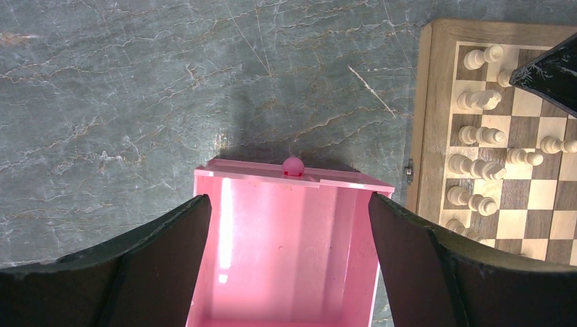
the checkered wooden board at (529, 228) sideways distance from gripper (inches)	right by 9.5
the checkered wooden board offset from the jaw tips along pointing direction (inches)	2.2
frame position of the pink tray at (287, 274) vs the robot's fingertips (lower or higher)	lower
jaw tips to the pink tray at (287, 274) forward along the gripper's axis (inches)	0.9
